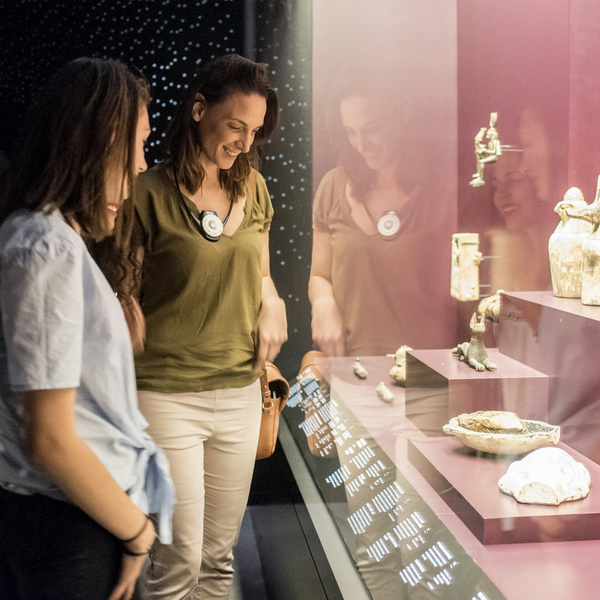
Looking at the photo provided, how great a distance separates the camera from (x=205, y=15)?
2.34 m

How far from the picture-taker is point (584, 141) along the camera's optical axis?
4.98 feet

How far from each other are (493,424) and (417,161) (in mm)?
825

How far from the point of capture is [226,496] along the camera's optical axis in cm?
162

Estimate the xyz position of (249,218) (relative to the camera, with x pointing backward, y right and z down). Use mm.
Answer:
(-1520, -113, -180)

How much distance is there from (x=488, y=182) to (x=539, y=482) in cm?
81

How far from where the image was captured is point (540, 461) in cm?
140

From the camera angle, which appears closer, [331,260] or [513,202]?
[513,202]

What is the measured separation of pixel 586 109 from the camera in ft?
4.88

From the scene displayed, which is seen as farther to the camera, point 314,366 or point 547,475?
point 314,366

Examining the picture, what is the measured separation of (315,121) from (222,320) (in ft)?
3.35

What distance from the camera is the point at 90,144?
87cm

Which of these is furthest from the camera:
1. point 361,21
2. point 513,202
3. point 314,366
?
point 314,366

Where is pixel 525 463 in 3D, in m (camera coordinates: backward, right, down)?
(-1.42, 0.47, 0.34)

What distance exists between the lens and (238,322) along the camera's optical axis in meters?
1.53

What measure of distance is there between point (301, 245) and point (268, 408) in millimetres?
750

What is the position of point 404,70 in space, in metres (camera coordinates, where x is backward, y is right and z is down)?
(-2.04, 0.31, -0.68)

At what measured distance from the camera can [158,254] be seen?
140 centimetres

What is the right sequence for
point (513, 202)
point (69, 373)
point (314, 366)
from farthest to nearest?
point (314, 366) > point (513, 202) > point (69, 373)

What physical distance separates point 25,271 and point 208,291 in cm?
70

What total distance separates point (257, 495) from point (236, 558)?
13.2 inches

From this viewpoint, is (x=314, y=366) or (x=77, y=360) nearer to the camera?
(x=77, y=360)

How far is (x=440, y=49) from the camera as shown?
190 centimetres
